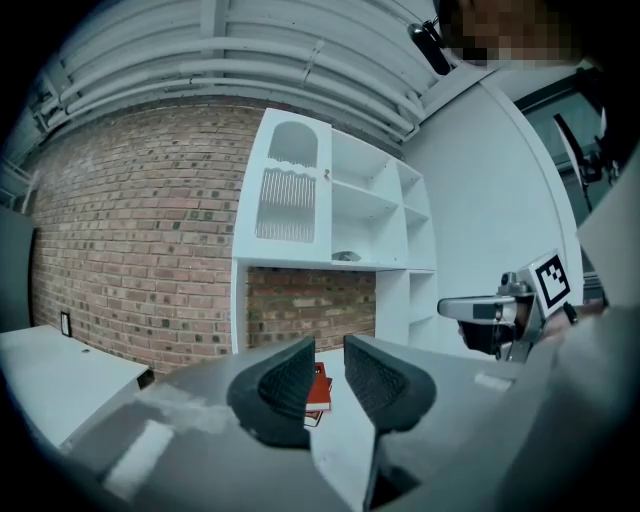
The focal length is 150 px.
(1) The spot at pixel (390, 197) is how far from the camera, in centimetres? Return JSON.
Solution: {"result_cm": 75.6}
(2) What is the distance between the camera and the spot at pixel (184, 255), in centimetres? Return JSON.
Solution: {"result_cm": 56.4}
(3) Which object has the greater depth, the spot at pixel (373, 139) or the spot at pixel (310, 248)? Return JSON.
Solution: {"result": "spot at pixel (373, 139)"}
(4) How far back from the lens is the spot at pixel (342, 195), in centimetres? Return JSON.
Solution: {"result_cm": 64.3}
(5) How far away does the spot at pixel (274, 299) sit from the point where this was shot, in centimetres? Return JSON.
Solution: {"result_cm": 70.9}
